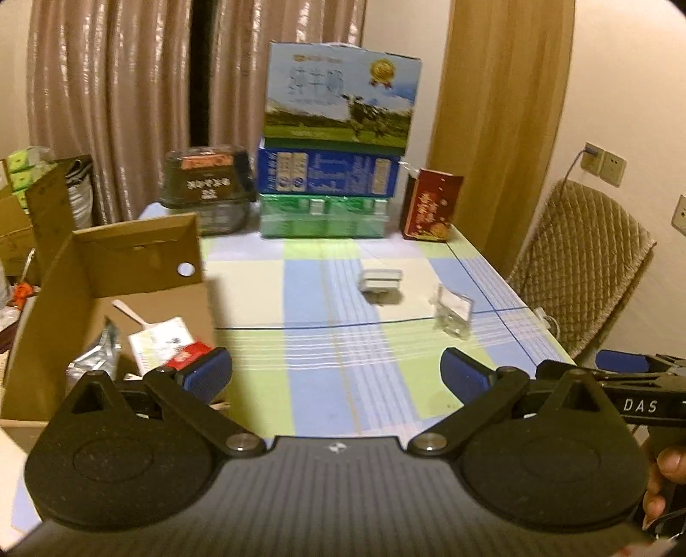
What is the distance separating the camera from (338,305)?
496 millimetres

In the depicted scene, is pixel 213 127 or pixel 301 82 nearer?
pixel 301 82

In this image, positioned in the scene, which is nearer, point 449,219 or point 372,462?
point 372,462

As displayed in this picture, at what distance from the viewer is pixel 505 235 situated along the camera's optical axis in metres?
1.04

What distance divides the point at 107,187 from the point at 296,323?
1.45 meters

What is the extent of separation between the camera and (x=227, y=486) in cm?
4.6

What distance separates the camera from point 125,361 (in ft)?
1.07

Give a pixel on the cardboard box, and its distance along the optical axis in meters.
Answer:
(103, 278), 0.407 meters

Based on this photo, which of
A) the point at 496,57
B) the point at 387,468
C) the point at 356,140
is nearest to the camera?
the point at 387,468

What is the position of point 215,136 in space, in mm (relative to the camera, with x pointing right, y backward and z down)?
(-588, -1348, -650)

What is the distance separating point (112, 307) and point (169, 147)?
124.0 centimetres

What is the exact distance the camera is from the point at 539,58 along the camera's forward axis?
2.206 feet

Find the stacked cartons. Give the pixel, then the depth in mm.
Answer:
(330, 171), 585 mm

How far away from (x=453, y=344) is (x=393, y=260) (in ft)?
0.74

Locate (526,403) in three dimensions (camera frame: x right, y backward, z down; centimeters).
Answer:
(5.7, -7.9, 4.0)

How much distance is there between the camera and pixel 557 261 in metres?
0.84

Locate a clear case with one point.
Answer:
[453,310]

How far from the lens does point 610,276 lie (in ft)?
2.12

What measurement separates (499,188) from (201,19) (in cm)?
148.9

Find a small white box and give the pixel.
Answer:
[382, 280]

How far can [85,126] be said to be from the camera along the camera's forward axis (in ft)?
3.54
